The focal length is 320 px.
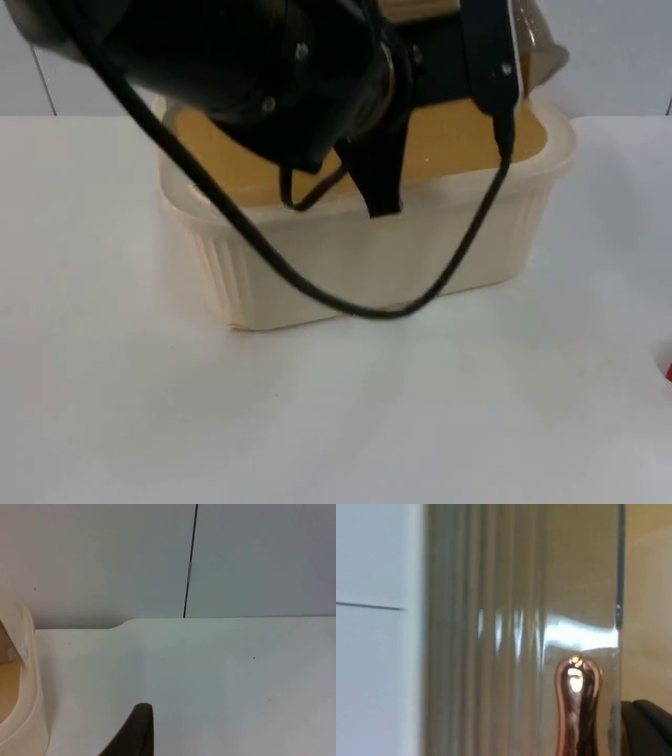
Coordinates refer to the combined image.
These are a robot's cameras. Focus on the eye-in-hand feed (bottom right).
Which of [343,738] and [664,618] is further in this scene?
[343,738]

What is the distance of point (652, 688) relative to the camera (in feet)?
1.07

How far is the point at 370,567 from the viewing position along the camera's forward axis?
1.148ft

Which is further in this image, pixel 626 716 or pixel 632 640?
pixel 632 640

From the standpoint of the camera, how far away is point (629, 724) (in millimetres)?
98

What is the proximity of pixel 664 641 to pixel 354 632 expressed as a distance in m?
0.33

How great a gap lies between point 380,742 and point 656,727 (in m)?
0.40

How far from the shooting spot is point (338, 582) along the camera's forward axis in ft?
1.11

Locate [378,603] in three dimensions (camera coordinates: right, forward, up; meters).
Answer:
(-0.143, 0.364, 0.036)

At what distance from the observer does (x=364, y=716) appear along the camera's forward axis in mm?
399

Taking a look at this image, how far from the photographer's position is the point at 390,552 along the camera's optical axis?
0.35 meters

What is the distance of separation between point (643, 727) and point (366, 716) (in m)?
0.38

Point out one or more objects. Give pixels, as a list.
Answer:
- lid [514,636]
- copper knob [577,703]

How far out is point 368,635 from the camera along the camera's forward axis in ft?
1.22

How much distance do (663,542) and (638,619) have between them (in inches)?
3.15

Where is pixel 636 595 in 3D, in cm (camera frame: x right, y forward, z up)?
(13.9, 34.6, 4.2)

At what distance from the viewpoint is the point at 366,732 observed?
0.41 meters
